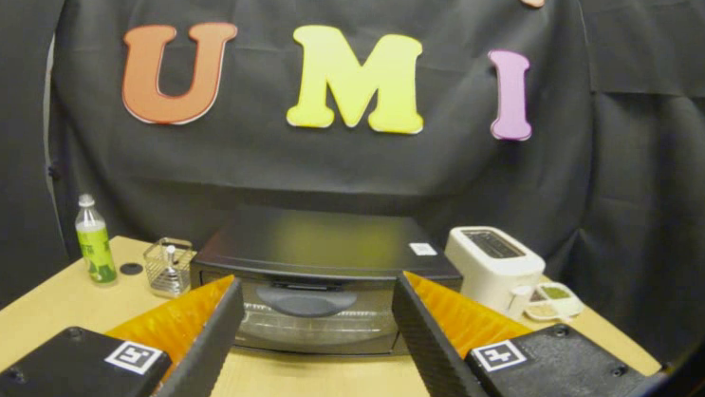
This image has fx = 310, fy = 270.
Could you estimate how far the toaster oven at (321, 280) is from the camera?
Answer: 0.328 metres
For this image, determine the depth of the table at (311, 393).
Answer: 0.327 metres
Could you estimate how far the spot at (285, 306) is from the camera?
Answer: 0.315 metres
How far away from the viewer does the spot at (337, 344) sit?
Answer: 0.382 metres
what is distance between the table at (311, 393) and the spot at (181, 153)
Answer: 0.638 metres
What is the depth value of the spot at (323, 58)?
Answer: 0.697 metres
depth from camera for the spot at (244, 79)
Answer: 0.660 metres
